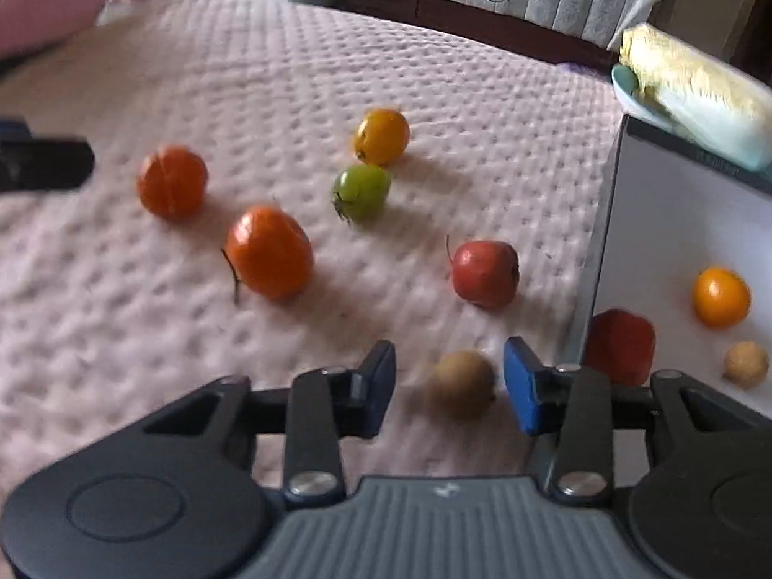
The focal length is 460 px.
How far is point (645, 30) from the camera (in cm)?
41.4
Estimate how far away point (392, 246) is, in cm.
22.8
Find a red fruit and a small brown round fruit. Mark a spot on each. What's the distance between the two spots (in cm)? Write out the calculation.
Red fruit: pixel (485, 267), depth ≈ 19.5 cm
Small brown round fruit: pixel (746, 362), depth ≈ 18.1 cm
Offset in the image plane ≈ 13.6 cm
Depth offset = 19.5 - 18.1 = 1.4 cm
Distance = √(offset in the image plane² + depth offset²) = √(13.6² + 1.4²) = 13.7 cm
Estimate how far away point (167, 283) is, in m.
0.183
